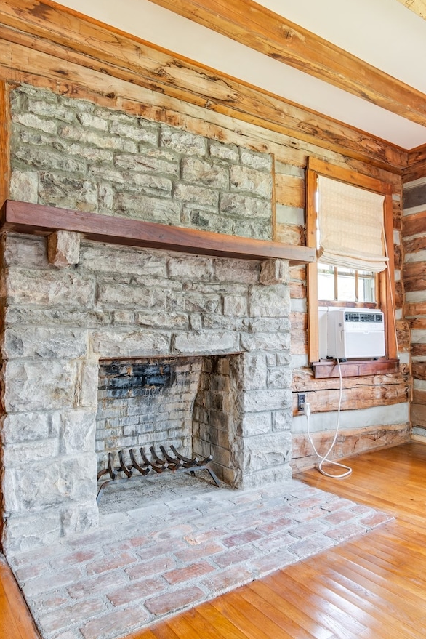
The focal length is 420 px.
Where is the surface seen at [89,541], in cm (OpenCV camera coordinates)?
(-62, 112, 211)

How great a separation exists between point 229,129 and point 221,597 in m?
2.71

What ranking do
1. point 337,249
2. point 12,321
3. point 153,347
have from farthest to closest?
point 337,249 → point 153,347 → point 12,321

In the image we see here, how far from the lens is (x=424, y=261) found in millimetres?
4028

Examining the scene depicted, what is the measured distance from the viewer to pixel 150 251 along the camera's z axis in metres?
2.46

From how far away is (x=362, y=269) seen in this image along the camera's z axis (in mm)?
3812

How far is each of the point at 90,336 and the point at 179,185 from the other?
43.1 inches

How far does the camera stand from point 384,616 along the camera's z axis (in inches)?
63.1

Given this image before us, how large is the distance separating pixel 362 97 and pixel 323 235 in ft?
3.29

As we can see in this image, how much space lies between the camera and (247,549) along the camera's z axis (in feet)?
6.73

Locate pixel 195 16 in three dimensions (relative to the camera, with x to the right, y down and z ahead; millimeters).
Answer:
(-86, -1514, 2144)

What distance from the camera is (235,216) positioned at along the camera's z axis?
287 centimetres

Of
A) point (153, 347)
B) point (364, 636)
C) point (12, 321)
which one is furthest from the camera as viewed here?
point (153, 347)

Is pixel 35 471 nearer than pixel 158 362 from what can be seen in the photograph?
Yes

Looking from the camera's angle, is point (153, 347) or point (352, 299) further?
point (352, 299)

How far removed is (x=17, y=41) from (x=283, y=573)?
2.89 meters

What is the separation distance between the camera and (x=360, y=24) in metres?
2.37

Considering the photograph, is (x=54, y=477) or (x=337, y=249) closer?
(x=54, y=477)

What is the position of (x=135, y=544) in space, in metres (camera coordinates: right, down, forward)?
(-0.39, 1.12, 2.09)

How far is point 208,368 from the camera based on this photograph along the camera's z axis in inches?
120

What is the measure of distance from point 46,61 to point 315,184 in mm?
2074

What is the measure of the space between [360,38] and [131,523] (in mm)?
3043

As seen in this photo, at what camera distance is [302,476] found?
10.3 ft
